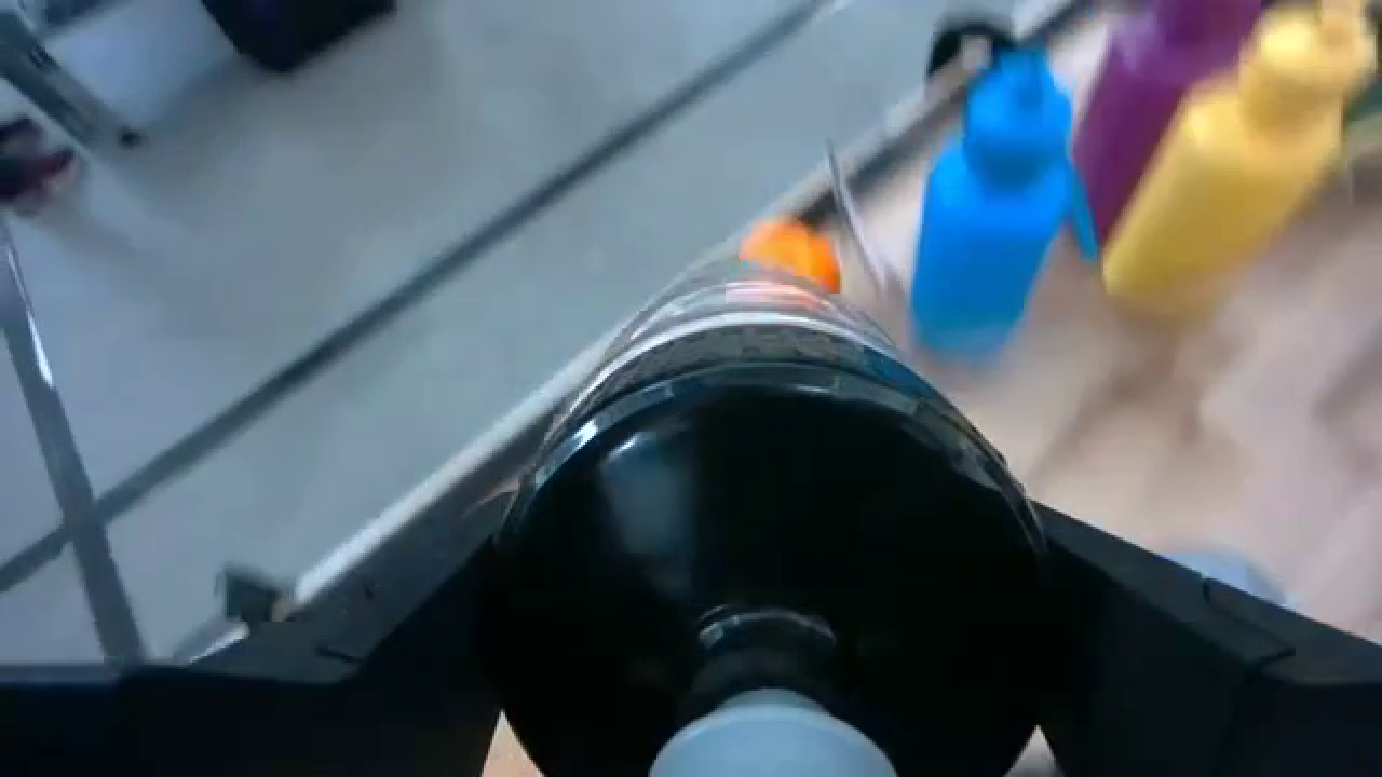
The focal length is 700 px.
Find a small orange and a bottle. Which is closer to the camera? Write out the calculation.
Small orange: at (784, 244), depth ≈ 46.7 cm
Bottle: at (1249, 147), depth ≈ 34.1 cm
Compare the depths: 34.1 < 46.7
Answer: bottle
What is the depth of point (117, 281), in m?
2.006
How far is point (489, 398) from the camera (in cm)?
157.0
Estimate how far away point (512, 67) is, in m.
2.153
